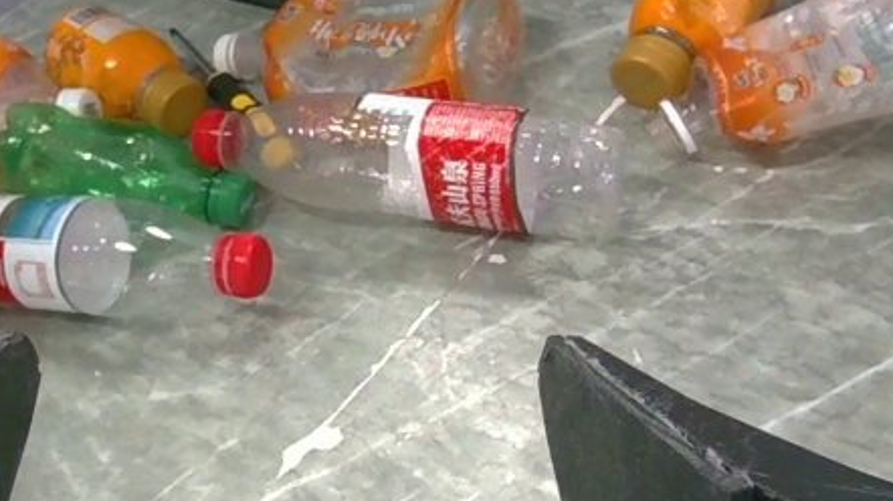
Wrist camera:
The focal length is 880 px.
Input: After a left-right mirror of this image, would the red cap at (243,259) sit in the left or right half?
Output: Right
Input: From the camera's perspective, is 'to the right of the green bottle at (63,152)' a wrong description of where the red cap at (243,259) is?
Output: No
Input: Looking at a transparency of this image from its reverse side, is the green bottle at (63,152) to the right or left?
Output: Right
